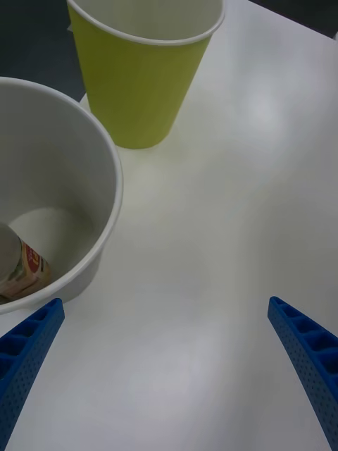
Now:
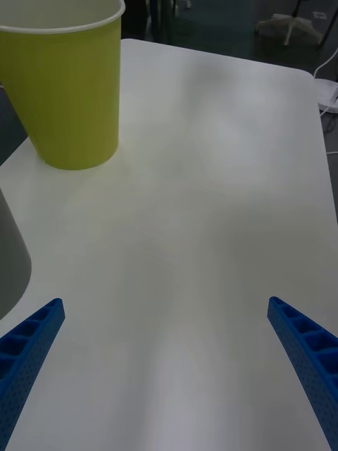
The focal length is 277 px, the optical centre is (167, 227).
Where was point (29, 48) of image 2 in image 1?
[135, 52]
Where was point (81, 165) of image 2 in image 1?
[138, 145]
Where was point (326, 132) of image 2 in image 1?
out of view
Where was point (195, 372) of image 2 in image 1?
[232, 350]
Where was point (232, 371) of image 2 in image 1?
[259, 351]
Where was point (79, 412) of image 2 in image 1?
[147, 372]
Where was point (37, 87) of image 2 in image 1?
[126, 81]
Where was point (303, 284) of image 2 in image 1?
[320, 288]
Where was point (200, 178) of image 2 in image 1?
[247, 173]
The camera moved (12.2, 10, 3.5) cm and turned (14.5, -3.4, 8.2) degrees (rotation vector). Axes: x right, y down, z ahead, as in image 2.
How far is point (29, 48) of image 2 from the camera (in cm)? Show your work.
In image 1: (135, 52)
Lens distortion: small
With the camera's turn undone = (135, 52) rotated by (-14.5, 3.4, -8.2) degrees = (137, 143)
Parallax in x = 137 - 29 = 108 px
Pixels from centre = 137 - 167 = -30 px
Depth = (focal length × move right - pixels from centre × move ahead) / parallax = (277 × 12.2 - (-30) × 3.5) / 108 = (3379.4 - (-105)) / 108 = 3484.4 / 108 = 32.3 cm
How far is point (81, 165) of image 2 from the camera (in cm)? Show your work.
In image 1: (138, 145)
Lens distortion: small
With the camera's turn undone = (138, 145) rotated by (-14.5, 3.4, -8.2) degrees = (149, 221)
Parallax in x = 149 - 81 = 68 px
Pixels from centre = 149 - 167 = -18 px
Depth = (focal length × move right - pixels from centre × move ahead) / parallax = (277 × 12.2 - (-18) × 3.5) / 68 = (3379.4 - (-63)) / 68 = 3442.4 / 68 = 50.6 cm
